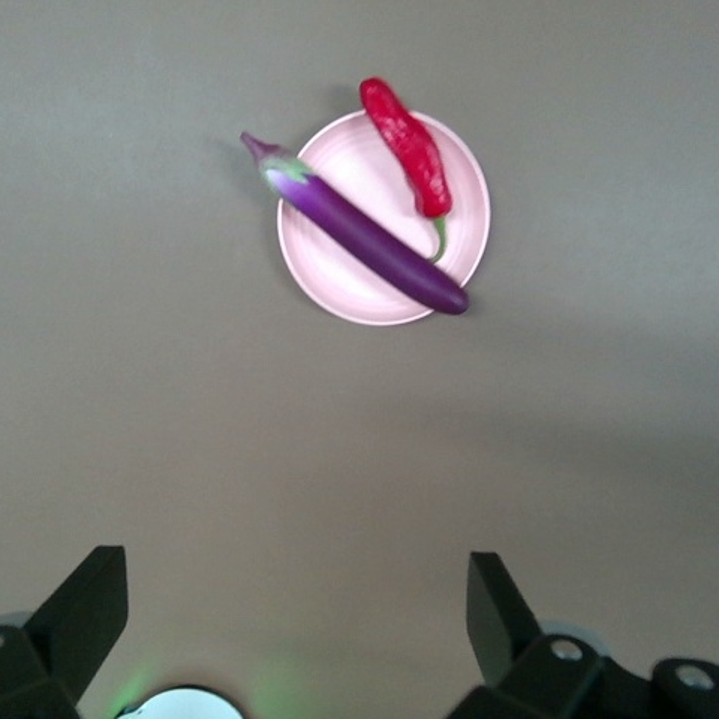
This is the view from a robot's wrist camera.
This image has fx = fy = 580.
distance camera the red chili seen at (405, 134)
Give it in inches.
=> Estimated at 19.6 inches.
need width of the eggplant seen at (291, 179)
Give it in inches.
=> I'd estimate 1.4 inches.
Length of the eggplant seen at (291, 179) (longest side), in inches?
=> It's about 9.7 inches long.
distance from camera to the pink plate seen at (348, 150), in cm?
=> The depth is 54.7 centimetres.
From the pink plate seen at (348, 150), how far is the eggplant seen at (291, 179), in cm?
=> That's roughly 8.2 centimetres.
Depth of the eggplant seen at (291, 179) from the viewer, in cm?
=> I'd estimate 49.8 centimetres.
